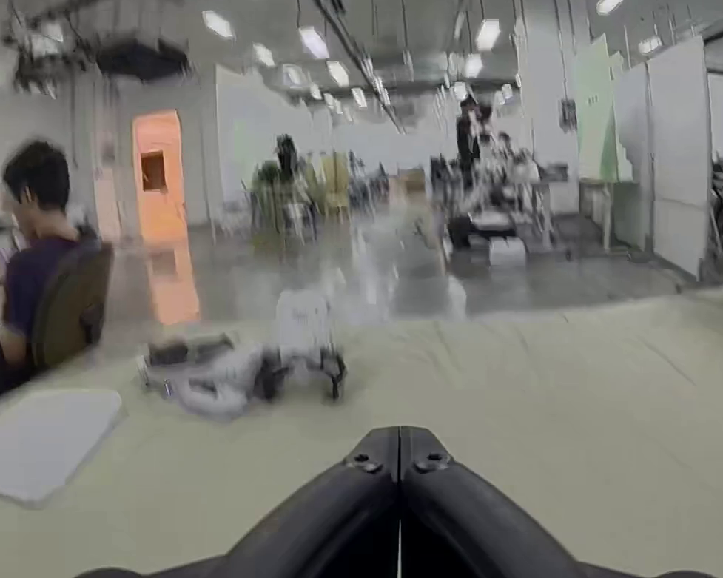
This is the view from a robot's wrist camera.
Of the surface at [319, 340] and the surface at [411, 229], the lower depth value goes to the surface at [319, 340].
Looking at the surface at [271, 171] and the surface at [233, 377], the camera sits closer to the surface at [233, 377].
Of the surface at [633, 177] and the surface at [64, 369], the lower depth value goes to the surface at [64, 369].
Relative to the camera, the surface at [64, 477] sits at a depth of fifty-one centimetres.
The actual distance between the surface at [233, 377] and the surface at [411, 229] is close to five hundred fourteen centimetres.
